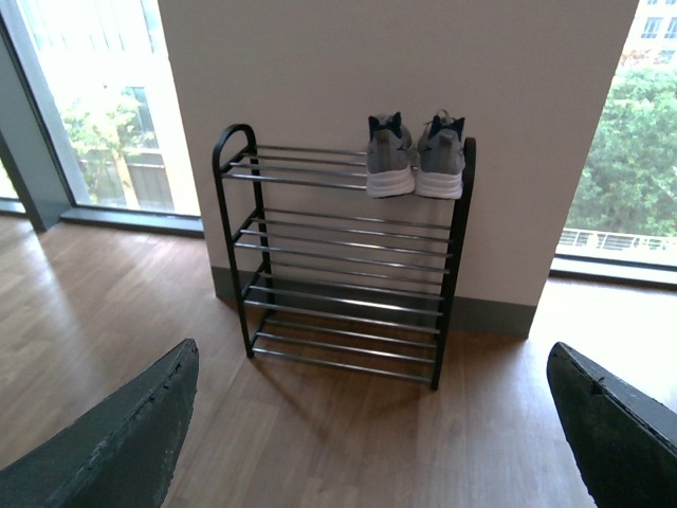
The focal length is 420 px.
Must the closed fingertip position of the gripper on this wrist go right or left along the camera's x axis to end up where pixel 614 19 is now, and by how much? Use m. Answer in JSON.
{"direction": "right", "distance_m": 0.458}

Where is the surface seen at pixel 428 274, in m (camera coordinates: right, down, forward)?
(0.240, 0.042, 1.123)

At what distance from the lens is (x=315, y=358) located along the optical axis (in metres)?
1.081

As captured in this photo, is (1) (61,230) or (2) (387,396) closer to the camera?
(2) (387,396)

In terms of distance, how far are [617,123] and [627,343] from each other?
0.593 m

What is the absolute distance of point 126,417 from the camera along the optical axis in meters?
0.072

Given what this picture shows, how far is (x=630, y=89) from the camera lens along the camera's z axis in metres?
1.081

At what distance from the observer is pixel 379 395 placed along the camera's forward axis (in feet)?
3.232

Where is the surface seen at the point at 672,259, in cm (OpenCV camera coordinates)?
(105.3, 0.3, 131.7)

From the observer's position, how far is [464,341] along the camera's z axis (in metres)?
1.124

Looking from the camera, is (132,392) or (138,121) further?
(138,121)

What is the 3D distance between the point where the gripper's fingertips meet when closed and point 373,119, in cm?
65.3

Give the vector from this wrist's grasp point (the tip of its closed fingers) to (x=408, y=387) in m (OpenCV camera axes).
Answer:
(0.159, 0.284, 0.900)

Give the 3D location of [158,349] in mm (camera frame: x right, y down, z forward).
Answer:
(-497, 250, 1154)

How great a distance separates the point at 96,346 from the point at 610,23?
1.397 metres

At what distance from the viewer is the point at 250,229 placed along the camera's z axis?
1183 millimetres

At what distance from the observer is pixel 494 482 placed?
2.689 ft

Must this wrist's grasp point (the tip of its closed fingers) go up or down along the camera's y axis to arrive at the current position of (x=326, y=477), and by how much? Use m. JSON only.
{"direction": "down", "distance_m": 0.414}

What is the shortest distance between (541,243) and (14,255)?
1.790m

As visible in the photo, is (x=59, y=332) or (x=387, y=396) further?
(x=59, y=332)

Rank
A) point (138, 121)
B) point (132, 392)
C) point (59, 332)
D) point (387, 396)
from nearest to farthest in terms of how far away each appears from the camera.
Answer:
point (132, 392), point (387, 396), point (59, 332), point (138, 121)

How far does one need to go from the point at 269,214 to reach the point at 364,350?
1.429 ft

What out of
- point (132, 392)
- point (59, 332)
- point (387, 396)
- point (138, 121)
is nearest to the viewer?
point (132, 392)

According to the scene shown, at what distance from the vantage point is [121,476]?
0.230 ft

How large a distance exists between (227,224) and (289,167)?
200 millimetres

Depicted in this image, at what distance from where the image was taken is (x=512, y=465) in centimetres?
84.3

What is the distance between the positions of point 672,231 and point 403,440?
106.5 cm
